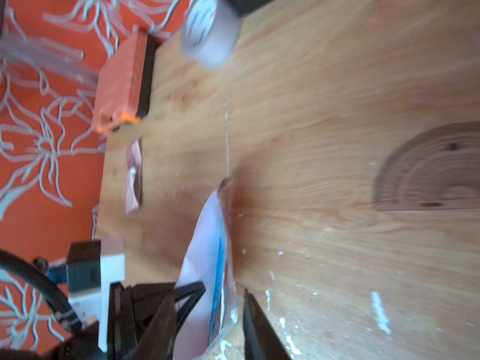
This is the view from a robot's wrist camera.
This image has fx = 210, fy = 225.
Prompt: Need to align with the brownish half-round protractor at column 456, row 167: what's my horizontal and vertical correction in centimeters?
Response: Right 17.5 cm, then up 3.1 cm

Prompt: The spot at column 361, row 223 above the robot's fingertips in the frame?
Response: Yes

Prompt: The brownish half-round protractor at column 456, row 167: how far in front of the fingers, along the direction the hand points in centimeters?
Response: About 8.0 cm

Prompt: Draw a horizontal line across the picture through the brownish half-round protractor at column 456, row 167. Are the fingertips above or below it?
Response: Below

